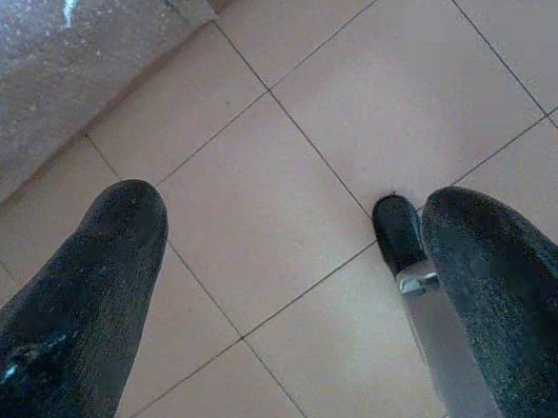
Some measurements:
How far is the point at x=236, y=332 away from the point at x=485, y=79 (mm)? Looks like 567 mm.
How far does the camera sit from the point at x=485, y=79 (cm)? The camera is 62.5 cm from the point at x=485, y=79.
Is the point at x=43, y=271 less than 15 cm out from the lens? Yes
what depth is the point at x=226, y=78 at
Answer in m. Roughly 0.678 m.
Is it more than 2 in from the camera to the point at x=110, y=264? Yes
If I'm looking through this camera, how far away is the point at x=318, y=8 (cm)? 64.7 cm.
